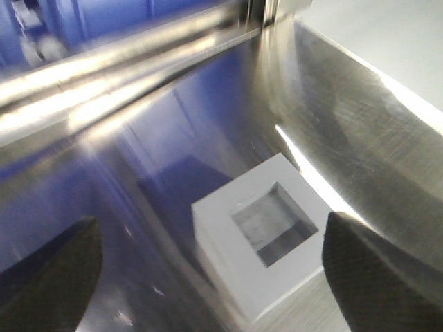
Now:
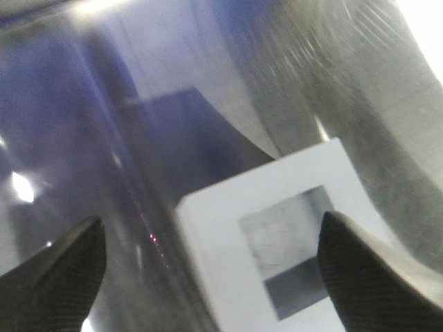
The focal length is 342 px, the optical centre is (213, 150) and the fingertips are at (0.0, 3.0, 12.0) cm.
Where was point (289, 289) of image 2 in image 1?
[274, 254]
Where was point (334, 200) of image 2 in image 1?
[289, 190]
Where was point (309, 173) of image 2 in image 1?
[268, 178]
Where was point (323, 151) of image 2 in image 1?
[272, 162]
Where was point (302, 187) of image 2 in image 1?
[266, 187]
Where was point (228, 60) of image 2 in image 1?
[211, 132]
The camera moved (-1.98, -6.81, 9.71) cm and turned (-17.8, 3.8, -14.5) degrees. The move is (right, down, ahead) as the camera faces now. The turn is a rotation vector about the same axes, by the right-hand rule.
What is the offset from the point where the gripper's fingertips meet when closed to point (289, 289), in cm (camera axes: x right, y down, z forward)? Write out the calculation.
In image 1: (274, 254)
Lens distortion: small
Corrected for the turn = (274, 254) rotated by (17.8, -3.8, 14.5) degrees = (235, 154)
Disparity in y = 154 - 289 = -135 px
Pixels from centre = 154 - 150 = 4 px
Depth = (focal length * move down - pixels from centre * move ahead) / disparity = (342 * (-6.81) - 4 * 9.71) / (-135) = (-2329.02 - 38.84) / (-135) = -2367.86 / (-135) = 17.5 cm
Right of the camera = (x - centre x) * depth / focal length = (289 - 213) * 17.5 / 342 = 3.9 cm
Down from the camera = (y - centre y) * depth / focal length = (289 - 150) * 17.5 / 342 = 7.1 cm
Offset = (right, down, depth) - fingertips = (3.9, 7.1, 17.5) - (0.0, 3.0, 12.0) = (3.9, 4.1, 5.5) cm
Between the fingers? no
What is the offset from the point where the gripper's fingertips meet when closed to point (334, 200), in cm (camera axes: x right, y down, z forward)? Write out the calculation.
In image 1: (289, 190)
Lens distortion: small
Corrected for the turn = (289, 190) rotated by (17.8, -3.8, 14.5) degrees = (267, 99)
Disparity in y = 99 - 200 = -101 px
Pixels from centre = 99 - 150 = -51 px
Depth = (focal length * move down - pixels from centre * move ahead) / disparity = (342 * (-6.81) - (-51) * 9.71) / (-101) = (-2329.02 - (-495.21)) / (-101) = -1833.81 / (-101) = 18.2 cm
Right of the camera = (x - centre x) * depth / focal length = (334 - 213) * 18.2 / 342 = 6.4 cm
Down from the camera = (y - centre y) * depth / focal length = (200 - 150) * 18.2 / 342 = 2.7 cm
Offset = (right, down, depth) - fingertips = (6.4, 2.7, 18.2) - (0.0, 3.0, 12.0) = (6.4, -0.3, 6.2) cm
Between the fingers? no
